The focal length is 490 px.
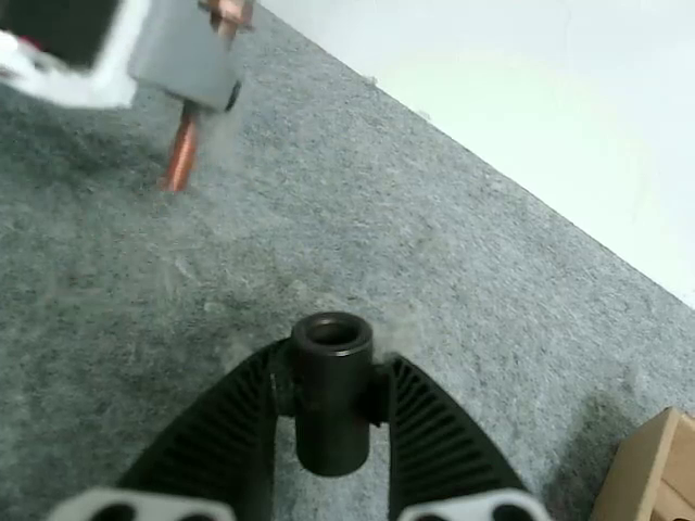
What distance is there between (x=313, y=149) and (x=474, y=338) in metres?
0.179

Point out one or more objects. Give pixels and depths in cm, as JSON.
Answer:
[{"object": "black sleeve", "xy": [331, 407], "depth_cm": 11.9}]

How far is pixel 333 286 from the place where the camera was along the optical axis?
27.3cm

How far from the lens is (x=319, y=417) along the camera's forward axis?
0.394 ft

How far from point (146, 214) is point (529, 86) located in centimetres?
32.1

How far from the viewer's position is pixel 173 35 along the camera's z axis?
11.7 cm

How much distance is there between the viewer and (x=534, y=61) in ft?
1.318

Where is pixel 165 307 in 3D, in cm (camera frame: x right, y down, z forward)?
(-8.8, 2.1, 22.3)

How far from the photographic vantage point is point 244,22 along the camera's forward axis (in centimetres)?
17.5

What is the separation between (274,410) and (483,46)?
39.3cm

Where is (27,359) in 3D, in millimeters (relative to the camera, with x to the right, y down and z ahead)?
(-125, 37, 185)

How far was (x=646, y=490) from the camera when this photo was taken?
0.207 metres

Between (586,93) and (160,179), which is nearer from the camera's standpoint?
(160,179)

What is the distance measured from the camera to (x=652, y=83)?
0.368 m

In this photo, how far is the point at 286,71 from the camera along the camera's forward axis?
16.82 inches

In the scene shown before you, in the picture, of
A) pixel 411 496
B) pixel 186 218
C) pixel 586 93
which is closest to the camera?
pixel 411 496

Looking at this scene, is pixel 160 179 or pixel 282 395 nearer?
pixel 282 395

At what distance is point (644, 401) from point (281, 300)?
0.776 feet
